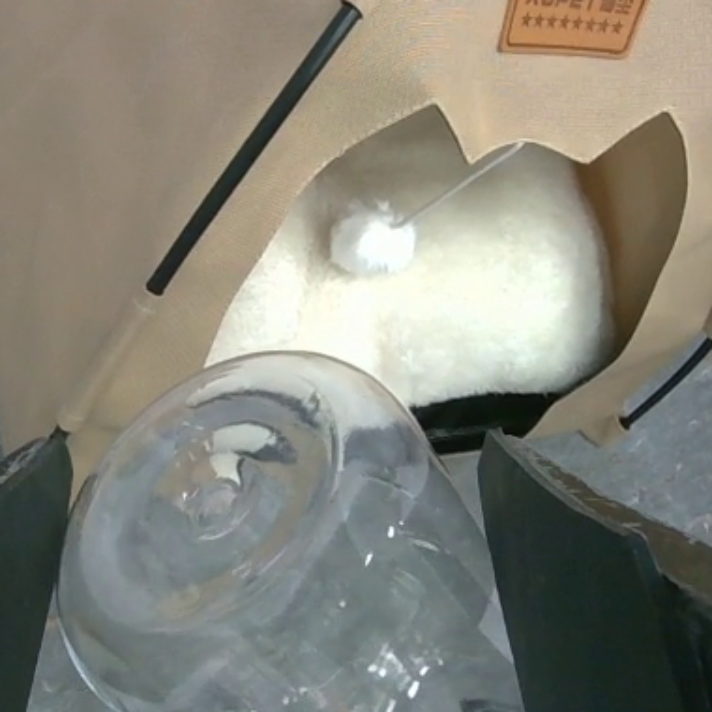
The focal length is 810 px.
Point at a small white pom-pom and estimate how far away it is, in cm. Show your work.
Position in the image: (373, 240)
Edges: (330, 240), (415, 240)
Span in the image = 415 - 330 = 85 px
Real span ~ 4.2 cm
Depth = focal length * real span / span in the image = 810 * 4.2 / 85 = 40.0 cm
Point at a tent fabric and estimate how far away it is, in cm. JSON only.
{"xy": [141, 10], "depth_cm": 32.0}
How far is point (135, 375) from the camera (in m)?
0.307
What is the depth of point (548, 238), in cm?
44.3
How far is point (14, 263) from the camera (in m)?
0.381
